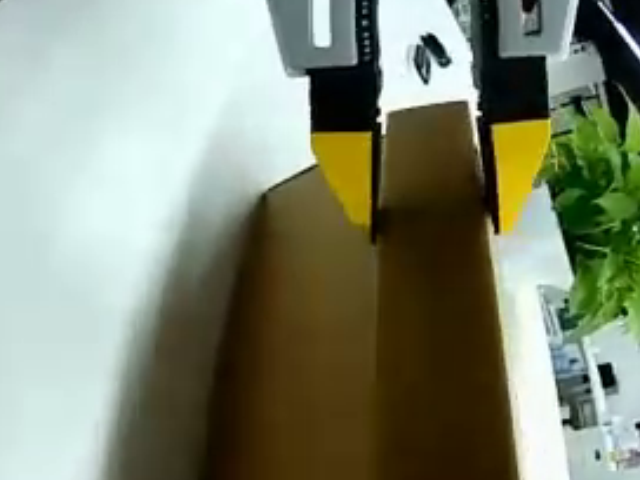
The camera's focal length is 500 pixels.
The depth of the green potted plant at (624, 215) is 22.4 inches.
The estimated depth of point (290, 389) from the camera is 6.8 inches.
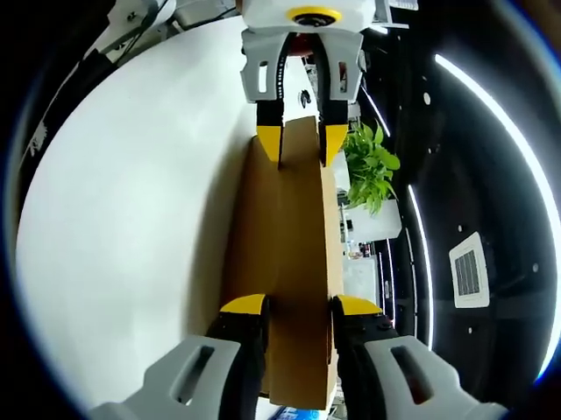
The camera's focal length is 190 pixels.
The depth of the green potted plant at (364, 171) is 25.5 inches.
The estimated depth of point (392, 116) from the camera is 149.5 inches.
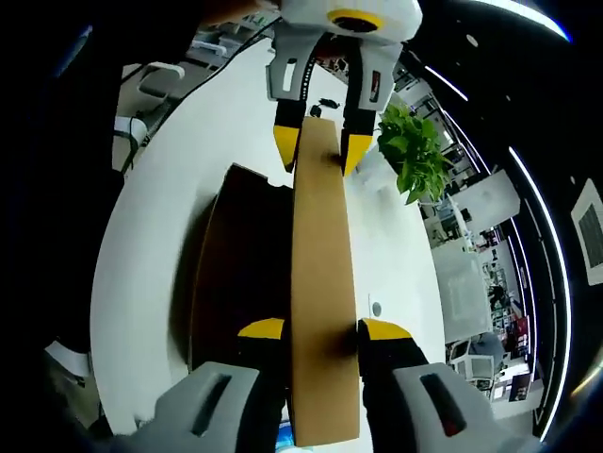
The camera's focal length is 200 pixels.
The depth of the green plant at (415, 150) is 20.6 inches.
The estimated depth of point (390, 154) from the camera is 22.5 inches.
